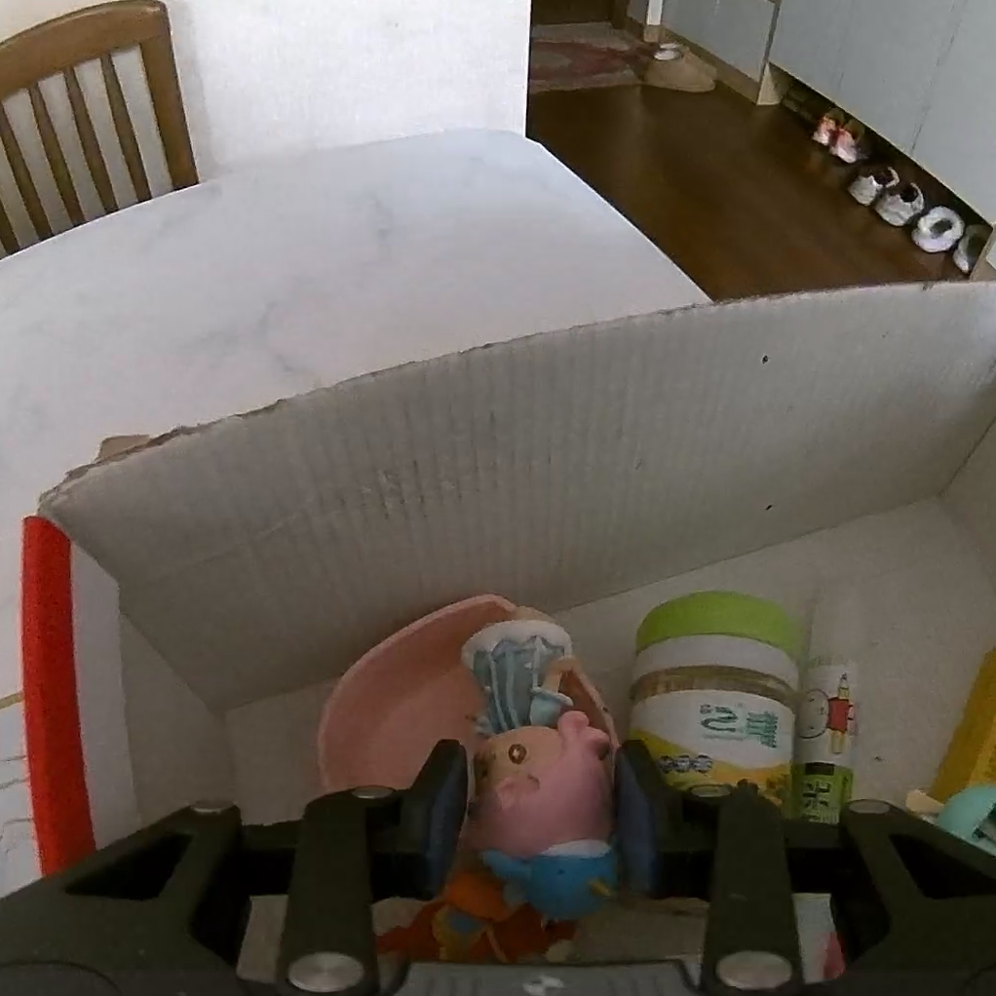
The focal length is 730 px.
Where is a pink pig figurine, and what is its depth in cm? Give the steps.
Position in the image: (540, 780)
Edge pixels: (536, 726), (540, 853)
Apparent size = √((540 - 536)² + (853 - 726)²) = 127 px
Actual size ≈ 2.5 cm
Distance from the camera = focal length · actual size / apparent size = 730 · 2.5 / 127 = 14.4 cm
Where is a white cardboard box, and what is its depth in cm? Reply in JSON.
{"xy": [957, 450], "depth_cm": 23.0}
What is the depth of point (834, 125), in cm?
176.9
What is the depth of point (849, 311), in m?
0.155
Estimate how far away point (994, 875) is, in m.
0.068
